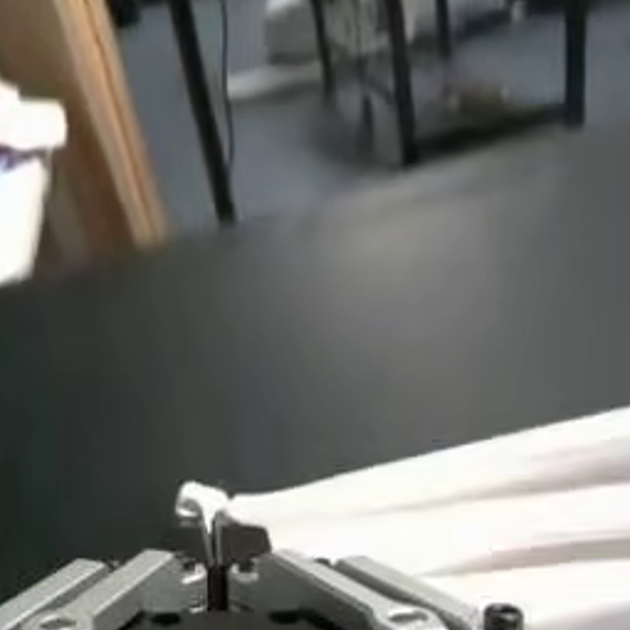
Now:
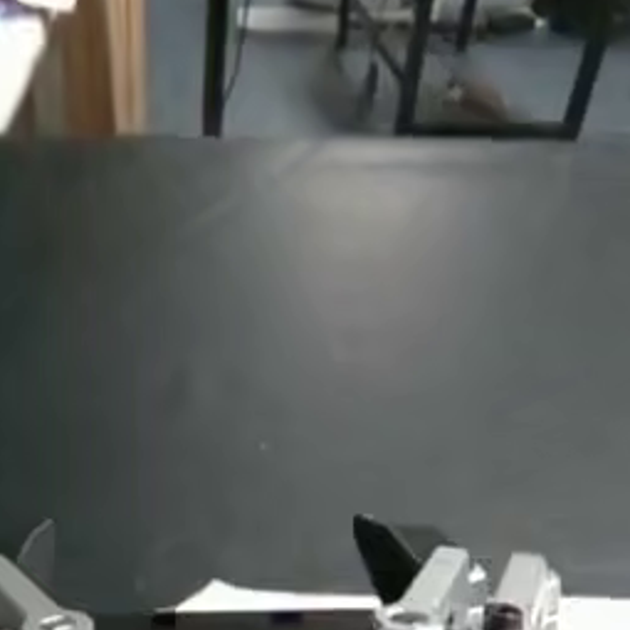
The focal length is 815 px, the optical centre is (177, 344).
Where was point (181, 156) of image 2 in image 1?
[195, 254]
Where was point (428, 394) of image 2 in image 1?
[467, 410]
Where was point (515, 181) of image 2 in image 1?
[505, 186]
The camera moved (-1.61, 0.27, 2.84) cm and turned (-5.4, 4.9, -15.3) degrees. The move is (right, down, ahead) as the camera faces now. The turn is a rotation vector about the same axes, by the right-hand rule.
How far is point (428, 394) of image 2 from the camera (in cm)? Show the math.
Same point in image 1: (467, 410)
Lens distortion: small
With the camera's turn undone = (467, 410) rotated by (5.4, -4.9, 15.3) degrees = (373, 396)
Parallax in x = 373 − 428 = -55 px
Pixels from centre = 373 − 177 = 196 px
Depth = (focal length × move right − pixels from centre × move ahead) ÷ parallax = (815 × (-1.61) − 196 × 2.84) ÷ (-55) = (-1312.15 − 556.64) ÷ (-55) = -1868.79 ÷ (-55) = 34.0 cm
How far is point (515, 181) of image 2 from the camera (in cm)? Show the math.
Same point in image 1: (505, 186)
Lens distortion: small
With the camera's turn undone = (505, 186) rotated by (5.4, -4.9, 15.3) degrees = (471, 195)
Parallax in x = 471 − 515 = -44 px
Pixels from centre = 471 − 177 = 294 px
Depth = (focal length × move right − pixels from centre × move ahead) ÷ parallax = (815 × (-1.61) − 294 × 2.84) ÷ (-44) = (-1312.15 − 834.96) ÷ (-44) = -2147.11 ÷ (-44) = 48.8 cm
